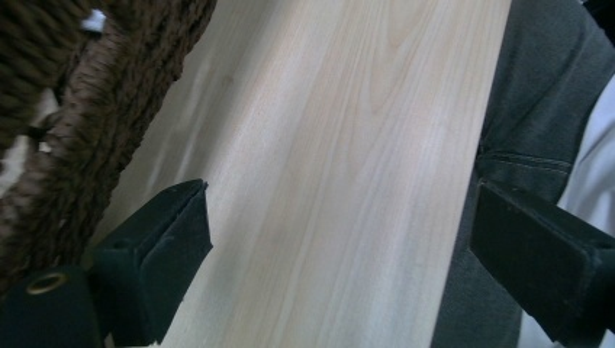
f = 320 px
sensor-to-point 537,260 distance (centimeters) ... 7.1
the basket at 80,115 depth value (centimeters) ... 8.6
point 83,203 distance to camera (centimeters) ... 11.4
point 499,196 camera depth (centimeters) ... 8.3
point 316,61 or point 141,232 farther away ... point 316,61
